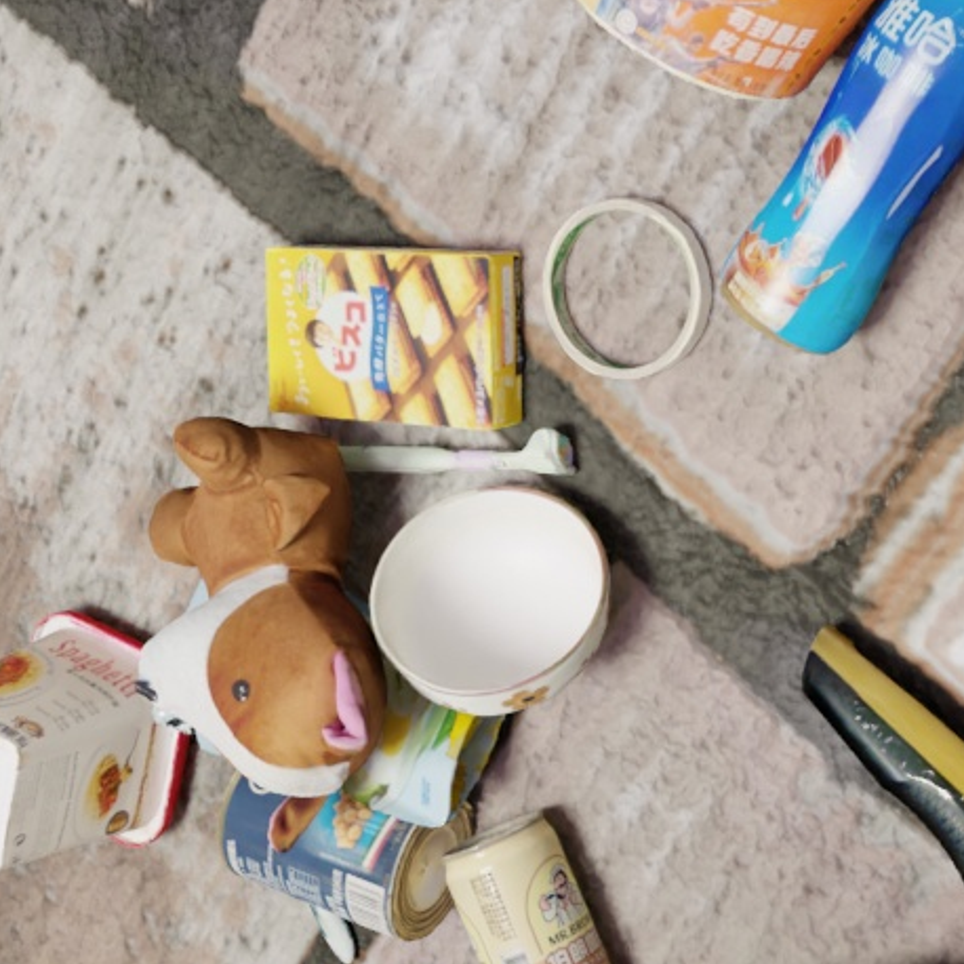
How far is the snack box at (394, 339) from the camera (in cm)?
97.3
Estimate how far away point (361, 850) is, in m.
0.948
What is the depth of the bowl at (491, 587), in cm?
92.4
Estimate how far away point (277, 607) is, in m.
0.860
